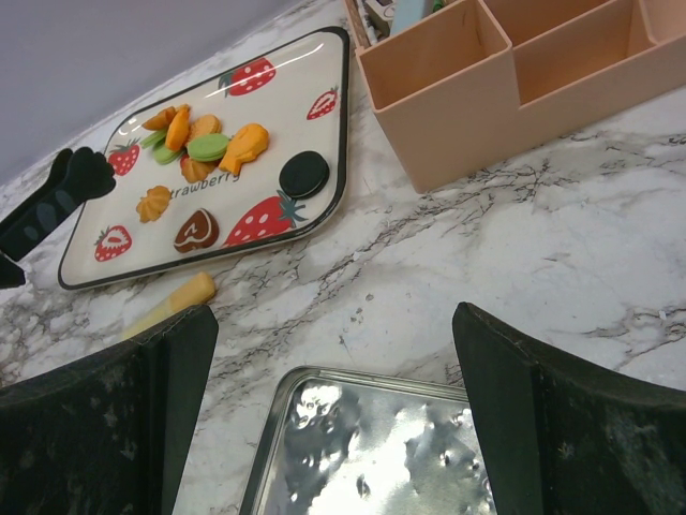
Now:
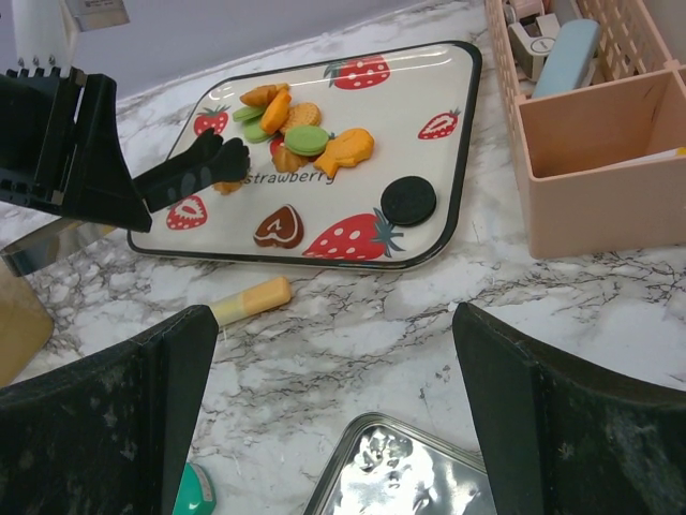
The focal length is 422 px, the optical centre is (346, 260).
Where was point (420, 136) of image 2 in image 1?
[309, 117]
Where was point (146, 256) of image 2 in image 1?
[81, 293]
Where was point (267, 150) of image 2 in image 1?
[178, 167]
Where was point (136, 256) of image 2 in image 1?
[72, 296]
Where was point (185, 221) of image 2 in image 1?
[112, 251]
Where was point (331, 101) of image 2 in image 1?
[228, 108]
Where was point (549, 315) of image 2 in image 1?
[439, 238]
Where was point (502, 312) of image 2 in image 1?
[399, 248]
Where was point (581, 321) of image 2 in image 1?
[466, 235]
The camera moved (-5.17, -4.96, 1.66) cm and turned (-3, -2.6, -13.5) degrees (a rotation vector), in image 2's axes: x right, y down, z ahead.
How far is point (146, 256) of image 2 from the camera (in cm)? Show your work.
Same point in image 1: (81, 293)
Lens distortion: small
Corrected for the turn = (81, 293) rotated by (3, 2.6, 13.5) degrees = (109, 212)
Parallax in y = 212 - 256 = -44 px
Pixels from centre = 212 - 260 = -48 px
Depth = (focal length · move down - pixels from centre · move ahead) / parallax = (422 · (-4.96) - (-48) · 1.66) / (-44) = (-2093.12 - (-79.68)) / (-44) = -2013.44 / (-44) = 45.8 cm
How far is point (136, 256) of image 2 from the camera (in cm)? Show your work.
Same point in image 1: (72, 296)
Lens distortion: small
Corrected for the turn = (72, 296) rotated by (3, 2.6, 13.5) degrees = (100, 212)
Parallax in y = 212 - 256 = -44 px
Pixels from centre = 212 - 260 = -48 px
Depth = (focal length · move down - pixels from centre · move ahead) / parallax = (422 · (-4.96) - (-48) · 1.66) / (-44) = (-2093.12 - (-79.68)) / (-44) = -2013.44 / (-44) = 45.8 cm
